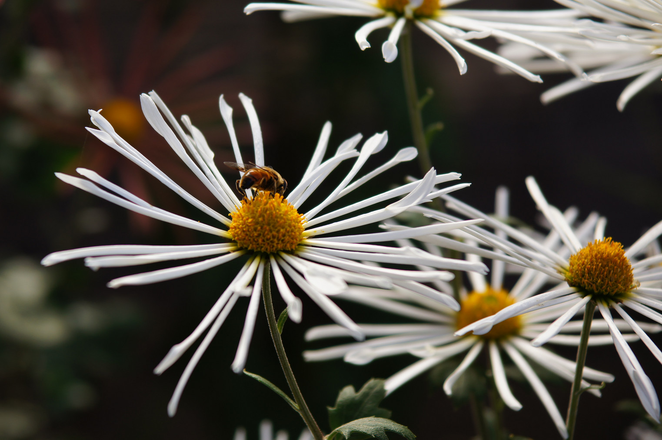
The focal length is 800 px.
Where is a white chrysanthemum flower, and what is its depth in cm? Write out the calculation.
Location: (270, 227)
Edge pixels: (58, 174), (482, 267)
Span in the image = √((482 - 58)² + (267 - 174)²) = 434 px
Actual span ≈ 8.3 cm
Distance = focal length · actual span / span in the image = 800 · 8.3 / 434 = 15.3 cm
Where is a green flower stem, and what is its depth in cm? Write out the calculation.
Location: (420, 131)
Edge pixels: (407, 21), (457, 298)
Span in the image = √((457 - 407)² + (298 - 21)²) = 281 px
Actual span ≈ 6.8 cm
Distance = focal length · actual span / span in the image = 800 · 6.8 / 281 = 19.4 cm
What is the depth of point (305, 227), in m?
0.165
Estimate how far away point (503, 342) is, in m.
0.195
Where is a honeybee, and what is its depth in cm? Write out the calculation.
Location: (258, 178)
Edge pixels: (223, 162), (287, 186)
Span in the image = √((287 - 223)² + (186 - 162)²) = 68 px
Actual span ≈ 1.5 cm
Distance = focal length · actual span / span in the image = 800 · 1.5 / 68 = 17.6 cm
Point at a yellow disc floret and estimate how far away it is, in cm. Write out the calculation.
Location: (267, 224)
Edge pixels: (232, 221), (302, 227)
Span in the image = √((302 - 232)² + (227 - 221)²) = 70 px
Actual span ≈ 1.4 cm
Distance = focal length · actual span / span in the image = 800 · 1.4 / 70 = 16.0 cm
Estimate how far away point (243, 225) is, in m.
0.164
